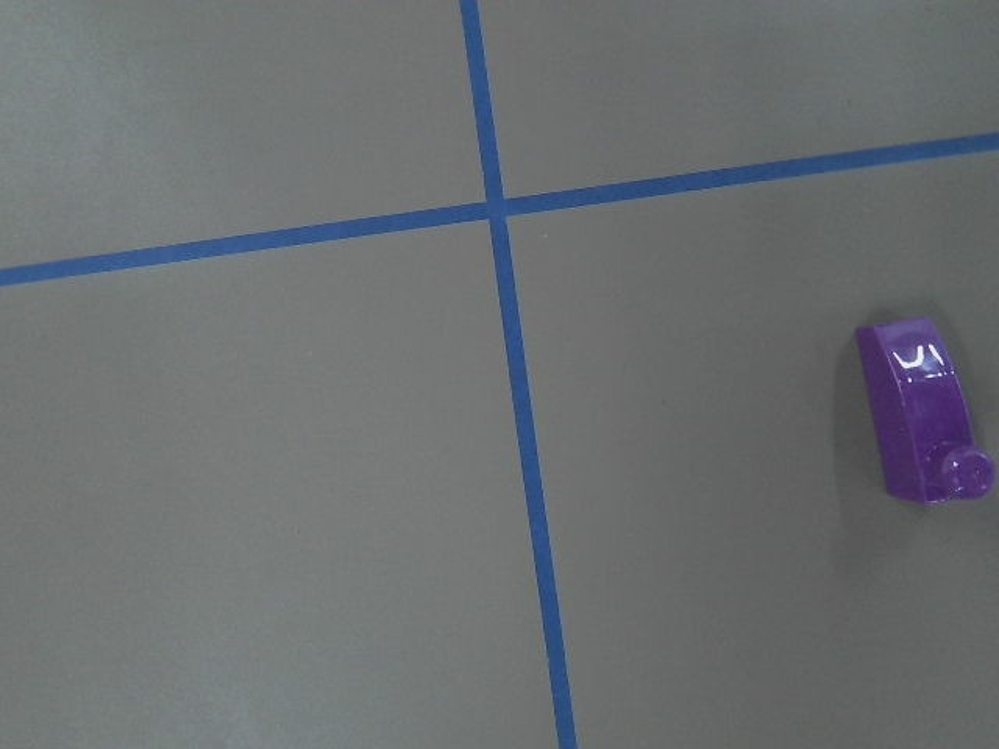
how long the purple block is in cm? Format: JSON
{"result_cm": 9.5}
